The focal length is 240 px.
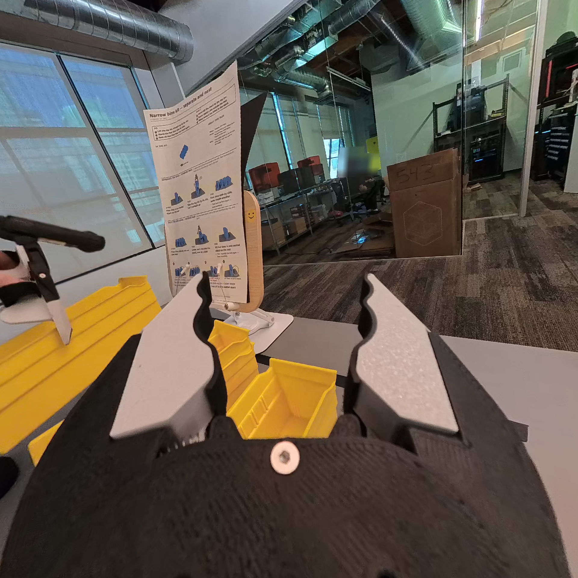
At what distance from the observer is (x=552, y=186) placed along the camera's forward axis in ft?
11.775

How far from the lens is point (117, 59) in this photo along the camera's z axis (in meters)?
2.749

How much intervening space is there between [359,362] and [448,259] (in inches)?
108.93

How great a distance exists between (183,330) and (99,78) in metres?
4.069

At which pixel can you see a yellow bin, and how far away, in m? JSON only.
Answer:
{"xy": [287, 403], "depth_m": 0.375}

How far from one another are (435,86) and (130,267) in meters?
6.529

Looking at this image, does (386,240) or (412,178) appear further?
(386,240)

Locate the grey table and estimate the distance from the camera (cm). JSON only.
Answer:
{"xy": [500, 375], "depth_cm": 35.6}

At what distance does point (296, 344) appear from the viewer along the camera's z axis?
1.799ft

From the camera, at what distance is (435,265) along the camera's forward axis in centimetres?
231.9

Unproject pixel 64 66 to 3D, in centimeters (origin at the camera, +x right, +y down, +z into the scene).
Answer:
(-227.0, -225.2, 245.3)

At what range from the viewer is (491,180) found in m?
4.897

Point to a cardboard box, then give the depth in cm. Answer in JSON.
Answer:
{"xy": [425, 203], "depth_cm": 228.3}

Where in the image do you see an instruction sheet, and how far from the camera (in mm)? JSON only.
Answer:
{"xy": [200, 187], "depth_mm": 518}

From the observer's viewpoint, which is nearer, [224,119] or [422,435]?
[422,435]

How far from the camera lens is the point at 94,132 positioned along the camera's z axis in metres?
2.666

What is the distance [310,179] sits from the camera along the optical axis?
16.255 ft

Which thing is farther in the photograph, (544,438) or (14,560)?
(544,438)

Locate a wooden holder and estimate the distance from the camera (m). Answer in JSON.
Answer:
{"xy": [253, 250], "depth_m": 0.451}

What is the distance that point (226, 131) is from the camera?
18.05 inches

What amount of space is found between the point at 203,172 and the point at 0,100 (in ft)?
10.462

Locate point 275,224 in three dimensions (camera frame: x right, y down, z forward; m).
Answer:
(-0.230, -1.056, 3.986)
